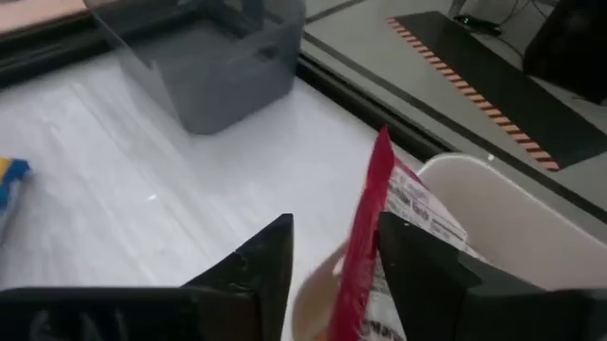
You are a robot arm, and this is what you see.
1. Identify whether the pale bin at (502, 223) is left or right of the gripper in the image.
Right.
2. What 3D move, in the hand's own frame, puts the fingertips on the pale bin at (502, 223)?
Right by 10.6 cm, down by 3.5 cm and forward by 6.2 cm.
